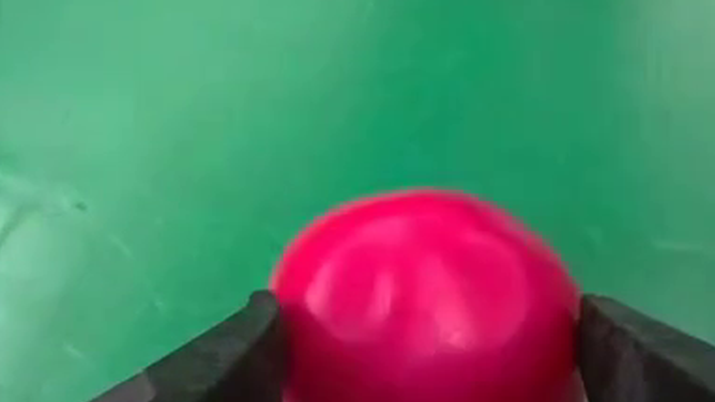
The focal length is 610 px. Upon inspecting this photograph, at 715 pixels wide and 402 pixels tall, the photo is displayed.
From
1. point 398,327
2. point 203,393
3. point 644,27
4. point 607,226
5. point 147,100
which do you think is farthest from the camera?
point 147,100

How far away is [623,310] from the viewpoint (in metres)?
0.095

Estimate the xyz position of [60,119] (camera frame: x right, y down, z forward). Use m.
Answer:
(-0.106, -0.029, 0.222)

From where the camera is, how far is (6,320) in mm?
182

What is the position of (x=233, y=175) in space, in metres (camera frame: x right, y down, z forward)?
(-0.038, -0.008, 0.191)

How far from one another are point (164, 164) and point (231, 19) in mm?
65

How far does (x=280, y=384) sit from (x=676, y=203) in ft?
0.370

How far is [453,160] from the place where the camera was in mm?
175

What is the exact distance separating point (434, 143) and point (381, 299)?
8.8 cm

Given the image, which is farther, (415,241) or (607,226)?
(607,226)

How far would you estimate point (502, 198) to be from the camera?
165 millimetres

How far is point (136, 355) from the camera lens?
16.6cm

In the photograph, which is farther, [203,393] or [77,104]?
[77,104]

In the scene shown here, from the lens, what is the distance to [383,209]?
11.4cm

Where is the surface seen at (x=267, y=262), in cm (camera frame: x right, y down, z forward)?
(-2.5, 1.7, 17.2)

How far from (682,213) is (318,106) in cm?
11.1

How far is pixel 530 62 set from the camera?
0.612 feet

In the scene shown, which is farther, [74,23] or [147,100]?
[74,23]

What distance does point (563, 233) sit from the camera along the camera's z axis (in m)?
0.155

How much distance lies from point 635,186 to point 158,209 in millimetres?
139

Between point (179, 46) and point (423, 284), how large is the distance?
165mm

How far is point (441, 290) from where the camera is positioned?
99 mm

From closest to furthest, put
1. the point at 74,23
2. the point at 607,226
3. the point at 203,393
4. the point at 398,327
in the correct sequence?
the point at 203,393 → the point at 398,327 → the point at 607,226 → the point at 74,23
